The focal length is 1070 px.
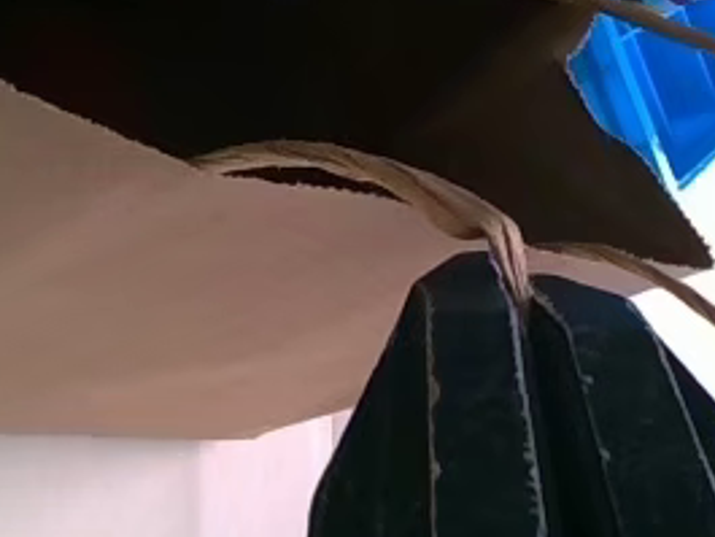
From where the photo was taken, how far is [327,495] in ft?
0.22

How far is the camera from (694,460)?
6.5 cm

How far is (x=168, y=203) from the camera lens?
117mm

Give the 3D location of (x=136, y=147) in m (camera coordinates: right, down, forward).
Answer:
(-0.021, -0.012, 0.104)

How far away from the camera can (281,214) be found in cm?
12.3

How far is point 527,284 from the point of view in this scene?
0.285 feet

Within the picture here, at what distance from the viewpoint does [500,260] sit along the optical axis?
94 millimetres

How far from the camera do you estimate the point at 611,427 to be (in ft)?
0.22

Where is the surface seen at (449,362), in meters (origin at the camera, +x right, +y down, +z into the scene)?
(0.006, 0.006, 0.072)

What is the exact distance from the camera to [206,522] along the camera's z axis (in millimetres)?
305

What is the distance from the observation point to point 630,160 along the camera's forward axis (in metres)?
0.15

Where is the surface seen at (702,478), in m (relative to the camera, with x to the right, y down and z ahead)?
(0.021, 0.013, 0.064)
